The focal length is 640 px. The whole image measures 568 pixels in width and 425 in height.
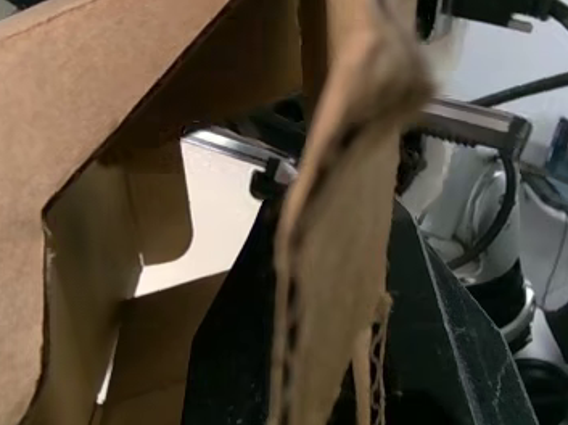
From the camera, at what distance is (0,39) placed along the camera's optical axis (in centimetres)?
6.0

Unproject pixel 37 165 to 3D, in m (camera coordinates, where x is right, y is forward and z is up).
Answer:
(-0.022, 0.056, 0.004)

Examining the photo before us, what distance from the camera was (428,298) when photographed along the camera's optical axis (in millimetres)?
72

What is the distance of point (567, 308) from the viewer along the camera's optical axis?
1.331 feet

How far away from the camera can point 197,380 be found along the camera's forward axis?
6.3 cm

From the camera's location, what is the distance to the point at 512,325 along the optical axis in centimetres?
35.6

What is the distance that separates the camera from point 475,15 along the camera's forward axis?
0.21 meters

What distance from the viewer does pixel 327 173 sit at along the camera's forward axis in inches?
2.36

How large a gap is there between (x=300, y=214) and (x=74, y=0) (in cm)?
3.1

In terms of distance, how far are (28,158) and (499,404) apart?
5.1 cm

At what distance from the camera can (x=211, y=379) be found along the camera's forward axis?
0.210 ft

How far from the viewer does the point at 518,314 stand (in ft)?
1.16

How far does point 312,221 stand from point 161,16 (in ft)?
0.08

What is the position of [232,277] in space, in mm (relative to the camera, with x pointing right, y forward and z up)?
(-5, 68, -7)

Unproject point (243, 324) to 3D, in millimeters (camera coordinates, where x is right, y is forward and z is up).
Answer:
(-4, 67, -11)
